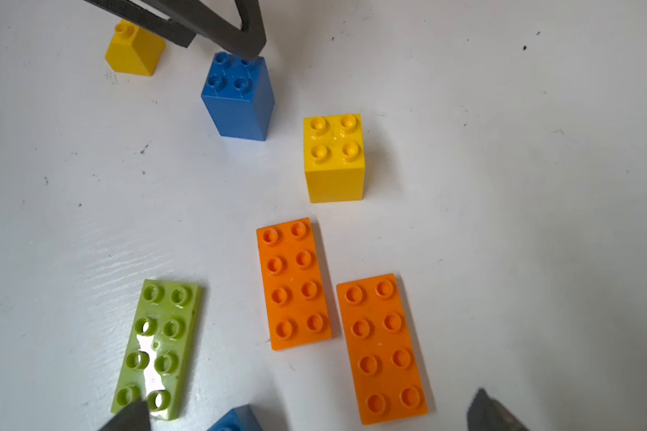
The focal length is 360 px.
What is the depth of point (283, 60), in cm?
26.6
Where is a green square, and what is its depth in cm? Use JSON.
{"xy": [153, 371], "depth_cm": 19.1}
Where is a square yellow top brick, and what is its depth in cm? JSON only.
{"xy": [334, 137], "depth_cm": 20.0}
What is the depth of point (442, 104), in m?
0.244
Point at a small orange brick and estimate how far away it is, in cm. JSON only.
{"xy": [294, 290], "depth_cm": 19.8}
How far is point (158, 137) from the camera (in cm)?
25.0
